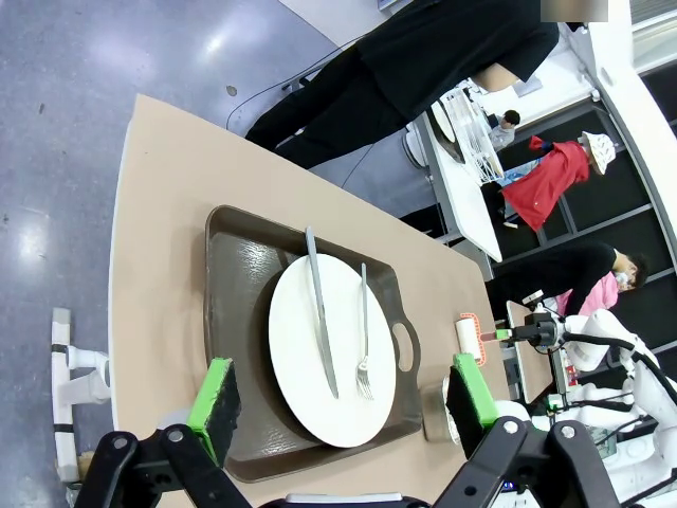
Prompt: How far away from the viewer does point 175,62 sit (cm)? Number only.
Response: 162.8

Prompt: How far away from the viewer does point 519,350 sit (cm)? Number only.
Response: 192.4

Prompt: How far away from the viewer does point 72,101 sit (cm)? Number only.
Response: 113.6

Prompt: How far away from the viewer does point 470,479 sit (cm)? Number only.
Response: 7.7

